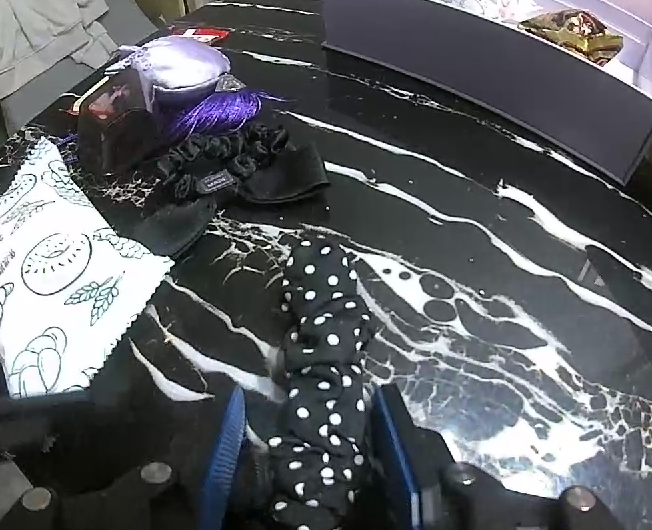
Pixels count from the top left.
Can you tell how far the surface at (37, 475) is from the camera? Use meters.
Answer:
0.112 meters
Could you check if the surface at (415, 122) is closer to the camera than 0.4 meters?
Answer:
Yes
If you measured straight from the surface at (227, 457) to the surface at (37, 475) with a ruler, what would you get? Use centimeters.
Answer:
9.3 centimeters
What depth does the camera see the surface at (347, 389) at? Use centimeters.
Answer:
11.5 centimeters
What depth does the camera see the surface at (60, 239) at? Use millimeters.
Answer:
125 millimeters
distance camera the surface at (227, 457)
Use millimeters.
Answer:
92 millimeters
